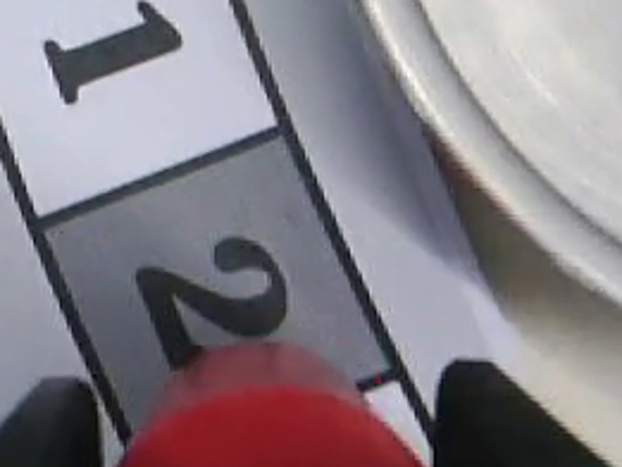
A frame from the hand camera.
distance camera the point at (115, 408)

19.2 centimeters or so.

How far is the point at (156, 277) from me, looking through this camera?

19.4 centimeters from the camera.

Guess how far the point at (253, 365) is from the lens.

The camera is 12.8 centimeters from the point at (253, 365).

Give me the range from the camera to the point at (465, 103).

That's 15.6 centimeters.

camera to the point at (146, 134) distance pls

Maybe 19.5 centimeters.

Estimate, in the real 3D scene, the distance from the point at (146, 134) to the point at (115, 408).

Around 4.6 centimeters, point to point.

